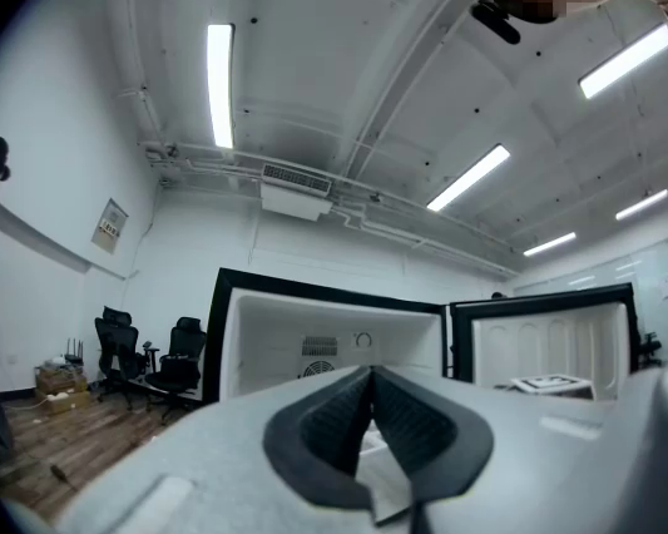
Query: Depth reading at the surface at x=364, y=337? A rough figure will do.
Result: 0.5 m
Query: Depth reading at the surface at x=204, y=199? A rough figure will do.
Result: 2.6 m
Query: Depth reading at the surface at x=468, y=297? A rough figure will do.
Result: 3.5 m
Query: Depth reading at the surface at x=280, y=260? A rough figure will do.
Result: 2.7 m
Query: Depth reading at the surface at x=243, y=367? A rough figure will do.
Result: 0.4 m
Query: Depth reading at the surface at x=231, y=223? A rough figure will do.
Result: 2.6 m
Query: Quick one: depth of the surface at x=351, y=360? A rough figure will do.
Result: 0.5 m
Query: Distance of the surface at x=204, y=199 relative to the surface at x=243, y=367? A rough figure will do.
Result: 3.1 m
